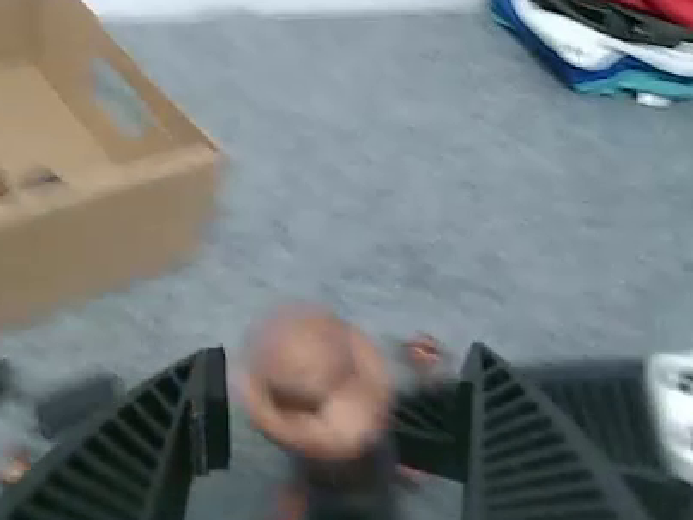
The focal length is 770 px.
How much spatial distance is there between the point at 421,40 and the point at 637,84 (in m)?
0.184

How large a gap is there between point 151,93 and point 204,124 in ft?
0.303

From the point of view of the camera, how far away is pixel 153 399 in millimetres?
108

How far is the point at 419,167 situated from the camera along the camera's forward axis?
19.86 inches

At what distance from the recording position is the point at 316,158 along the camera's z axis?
18.73 inches

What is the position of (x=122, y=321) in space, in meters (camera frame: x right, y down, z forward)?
(-0.101, 0.028, 0.343)

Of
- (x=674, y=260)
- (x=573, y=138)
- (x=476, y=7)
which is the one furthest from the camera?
(x=476, y=7)

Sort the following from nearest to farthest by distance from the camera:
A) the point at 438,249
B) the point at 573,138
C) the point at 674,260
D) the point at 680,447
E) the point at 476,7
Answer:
1. the point at 680,447
2. the point at 438,249
3. the point at 674,260
4. the point at 573,138
5. the point at 476,7

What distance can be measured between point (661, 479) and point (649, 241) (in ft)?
1.417

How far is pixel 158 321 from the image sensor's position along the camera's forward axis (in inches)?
13.78

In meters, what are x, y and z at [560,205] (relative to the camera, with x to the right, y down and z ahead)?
(0.140, -0.037, 0.527)

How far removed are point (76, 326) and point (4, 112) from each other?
0.151 meters

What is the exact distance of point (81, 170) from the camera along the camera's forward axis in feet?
1.312

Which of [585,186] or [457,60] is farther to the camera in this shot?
[457,60]

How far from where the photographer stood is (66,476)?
90 mm

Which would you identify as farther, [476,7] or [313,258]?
[476,7]

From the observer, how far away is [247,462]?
31.7 centimetres

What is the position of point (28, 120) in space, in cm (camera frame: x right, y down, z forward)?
(-17.5, -7.7, 41.2)

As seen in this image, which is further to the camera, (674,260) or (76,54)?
(674,260)

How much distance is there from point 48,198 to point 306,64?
0.987 ft

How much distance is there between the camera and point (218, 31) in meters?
0.545

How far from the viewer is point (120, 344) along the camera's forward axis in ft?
1.100

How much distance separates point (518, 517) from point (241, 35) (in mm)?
506
